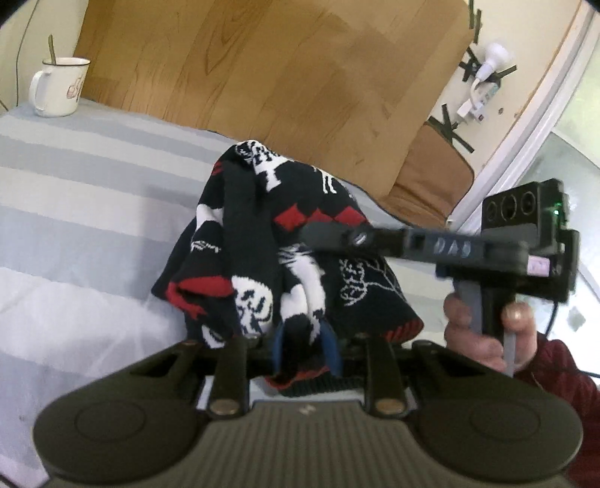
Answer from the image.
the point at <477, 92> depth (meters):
0.514
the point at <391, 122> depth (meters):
0.571
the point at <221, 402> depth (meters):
0.061
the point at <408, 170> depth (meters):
0.672
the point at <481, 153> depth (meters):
0.697
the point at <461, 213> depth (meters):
0.805
